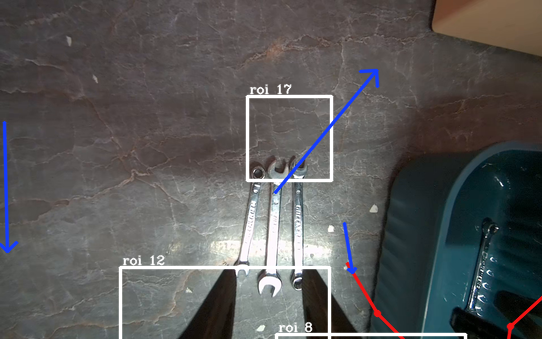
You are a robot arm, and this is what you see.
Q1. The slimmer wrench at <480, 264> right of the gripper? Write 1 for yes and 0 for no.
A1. 1

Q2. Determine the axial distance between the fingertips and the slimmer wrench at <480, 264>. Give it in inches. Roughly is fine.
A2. 3 inches.

